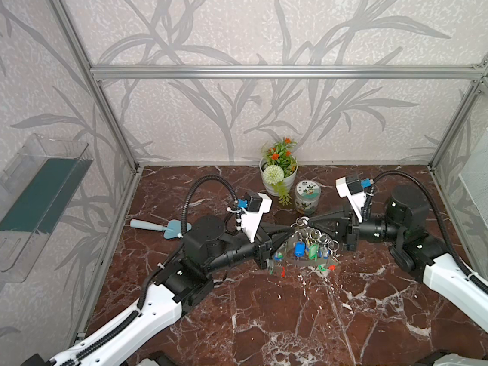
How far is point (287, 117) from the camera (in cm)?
113.2
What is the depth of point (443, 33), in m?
0.911
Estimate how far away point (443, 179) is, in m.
1.246
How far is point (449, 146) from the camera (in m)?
1.177
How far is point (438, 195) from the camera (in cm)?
116.4
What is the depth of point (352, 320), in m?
0.862
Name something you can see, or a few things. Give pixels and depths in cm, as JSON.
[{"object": "potted flower plant", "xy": [278, 165], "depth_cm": 102.6}, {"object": "round green tin can", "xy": [307, 191], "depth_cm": 104.0}]
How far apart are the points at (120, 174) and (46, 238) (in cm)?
60.4
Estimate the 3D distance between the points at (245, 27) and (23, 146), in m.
0.636
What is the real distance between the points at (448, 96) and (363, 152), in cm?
34.4
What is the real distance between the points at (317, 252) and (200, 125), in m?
0.691
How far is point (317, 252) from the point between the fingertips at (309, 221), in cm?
7.1
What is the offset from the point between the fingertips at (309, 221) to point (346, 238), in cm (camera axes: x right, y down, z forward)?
6.7, 2.8, -5.5
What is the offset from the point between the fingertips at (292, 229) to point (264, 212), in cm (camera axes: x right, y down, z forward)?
-5.8, -4.0, -7.4
